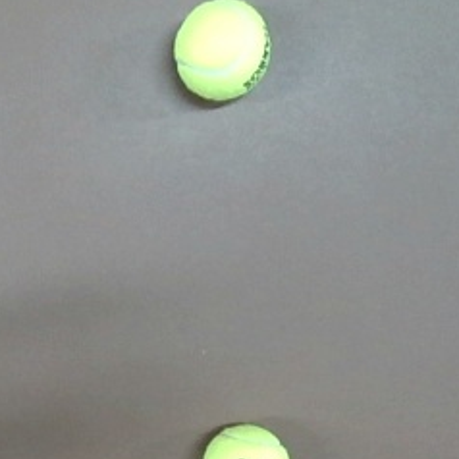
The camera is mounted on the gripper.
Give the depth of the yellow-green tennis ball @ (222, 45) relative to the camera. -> 50.0 cm
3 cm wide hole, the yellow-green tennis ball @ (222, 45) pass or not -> no
